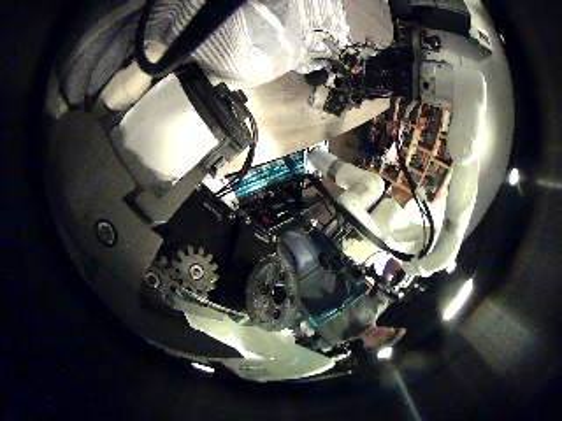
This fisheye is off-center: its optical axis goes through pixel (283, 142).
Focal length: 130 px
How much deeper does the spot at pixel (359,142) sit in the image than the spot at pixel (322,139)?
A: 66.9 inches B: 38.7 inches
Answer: A
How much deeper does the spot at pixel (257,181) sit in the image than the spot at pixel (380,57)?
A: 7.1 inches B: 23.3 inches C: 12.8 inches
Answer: C
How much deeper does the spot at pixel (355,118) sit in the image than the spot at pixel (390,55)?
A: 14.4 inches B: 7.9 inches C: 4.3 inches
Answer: A
